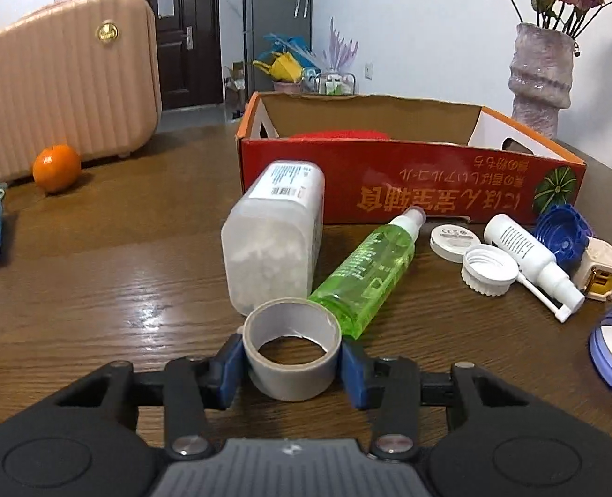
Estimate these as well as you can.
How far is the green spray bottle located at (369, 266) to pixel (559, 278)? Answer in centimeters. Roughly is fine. Around 14 cm.
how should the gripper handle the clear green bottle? Grip it gently around the body and keep pressure off the top so nothing leaks or sprays.
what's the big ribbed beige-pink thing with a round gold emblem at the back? a suitcase
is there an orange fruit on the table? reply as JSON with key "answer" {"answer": "yes"}
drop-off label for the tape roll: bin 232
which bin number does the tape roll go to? The tape roll goes to bin 232.
